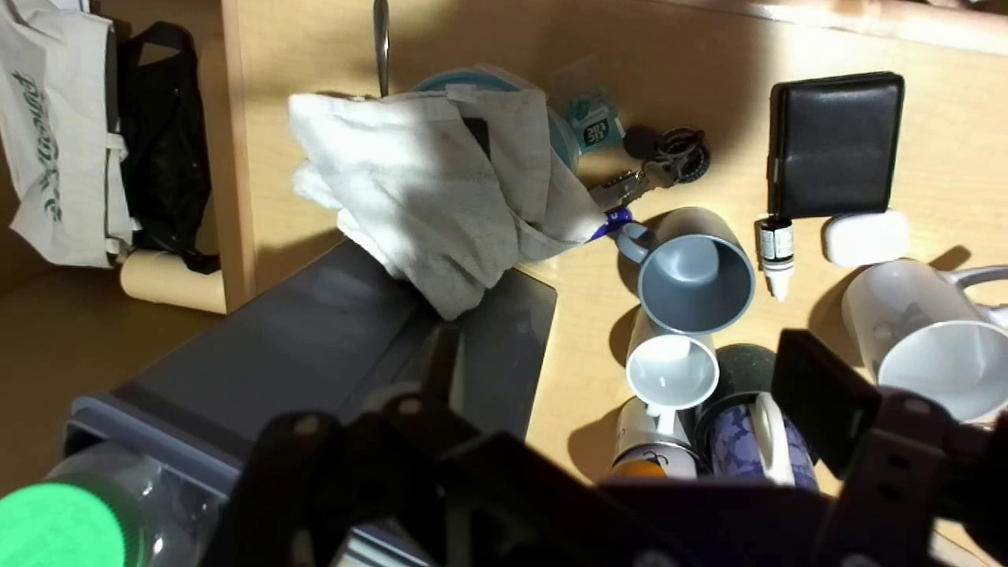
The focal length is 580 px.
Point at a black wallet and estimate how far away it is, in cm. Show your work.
Pixel: (835, 115)
Endpoints: (835, 77), (835, 215)
Apparent size = 215 − 77 = 138 px
Actual size ≈ 10.8 cm
Depth = focal length × actual size ÷ apparent size = 580 × 10.8 ÷ 138 = 45.4 cm
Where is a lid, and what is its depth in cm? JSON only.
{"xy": [75, 528], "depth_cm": 22.1}
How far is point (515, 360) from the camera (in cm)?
43.9
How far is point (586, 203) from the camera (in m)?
0.454
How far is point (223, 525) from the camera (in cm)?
8.4
